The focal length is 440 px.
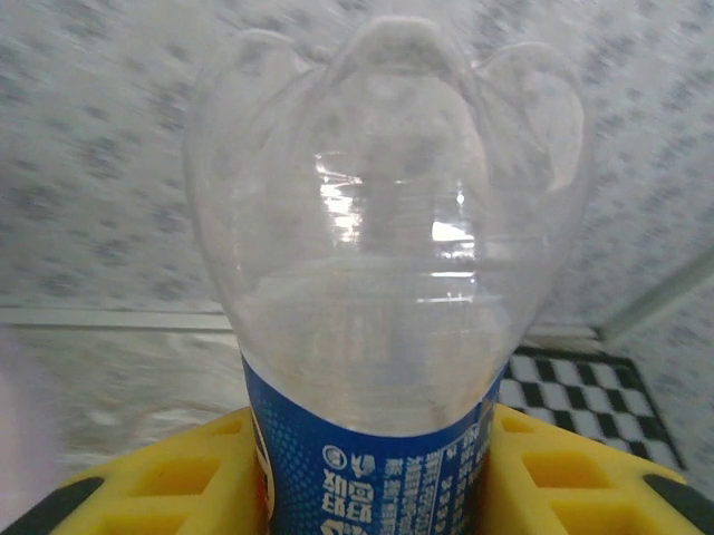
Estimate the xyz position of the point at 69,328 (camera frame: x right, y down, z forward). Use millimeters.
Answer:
(-340, 70, 503)

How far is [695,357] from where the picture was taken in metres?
0.707

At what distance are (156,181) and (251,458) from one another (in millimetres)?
396

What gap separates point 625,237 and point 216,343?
580 mm

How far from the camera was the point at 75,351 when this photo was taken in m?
0.490

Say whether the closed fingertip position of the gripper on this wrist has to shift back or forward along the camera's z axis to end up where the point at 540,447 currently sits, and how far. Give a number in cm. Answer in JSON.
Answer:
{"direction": "back", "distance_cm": 2.2}

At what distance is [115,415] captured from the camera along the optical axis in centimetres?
46.4

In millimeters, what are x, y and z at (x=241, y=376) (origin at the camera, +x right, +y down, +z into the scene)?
(-149, 133, 539)

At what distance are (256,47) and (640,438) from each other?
0.714 metres

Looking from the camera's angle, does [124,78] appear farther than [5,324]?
No

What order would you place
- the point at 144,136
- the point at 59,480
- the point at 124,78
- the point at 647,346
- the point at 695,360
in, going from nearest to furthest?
the point at 124,78 → the point at 144,136 → the point at 59,480 → the point at 695,360 → the point at 647,346

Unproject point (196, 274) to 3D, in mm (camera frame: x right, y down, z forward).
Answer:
(-199, 8, 524)

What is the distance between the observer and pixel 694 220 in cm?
61.4

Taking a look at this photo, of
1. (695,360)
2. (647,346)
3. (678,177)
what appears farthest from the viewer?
(647,346)

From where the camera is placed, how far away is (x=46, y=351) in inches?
18.89

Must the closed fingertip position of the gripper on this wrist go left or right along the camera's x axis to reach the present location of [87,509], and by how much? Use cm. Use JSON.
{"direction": "left", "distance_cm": 3.7}

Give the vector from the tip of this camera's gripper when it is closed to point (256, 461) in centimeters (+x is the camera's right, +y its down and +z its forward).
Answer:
(-1.9, -0.3, -2.2)

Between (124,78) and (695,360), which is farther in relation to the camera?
(695,360)

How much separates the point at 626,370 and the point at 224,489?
0.809 meters

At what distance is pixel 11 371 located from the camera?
1.497 ft

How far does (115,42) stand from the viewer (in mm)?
306

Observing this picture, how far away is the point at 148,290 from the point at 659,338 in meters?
0.825

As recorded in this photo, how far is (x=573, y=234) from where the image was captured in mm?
557

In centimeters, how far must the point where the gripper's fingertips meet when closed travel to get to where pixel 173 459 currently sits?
3.9

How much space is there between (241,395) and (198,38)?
0.382 m

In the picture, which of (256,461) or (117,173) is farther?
(117,173)

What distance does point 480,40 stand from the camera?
0.352 metres
